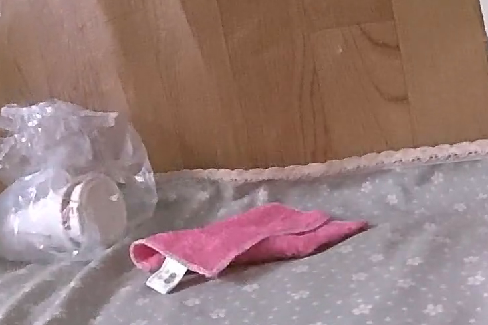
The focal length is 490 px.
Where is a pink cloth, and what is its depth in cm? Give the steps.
Location: (274, 232)
Opposite edges: (136, 265), (333, 219)
Size in pixels = √((333 − 136)² + (265 − 219)²) = 202 px
Physical size ≈ 17.8 cm
Distance from the camera = focal length × physical size ÷ size in pixels = 490 × 17.8 ÷ 202 = 43.2 cm
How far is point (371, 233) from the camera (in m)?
0.390
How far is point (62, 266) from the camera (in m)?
0.452
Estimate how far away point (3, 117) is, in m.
0.535
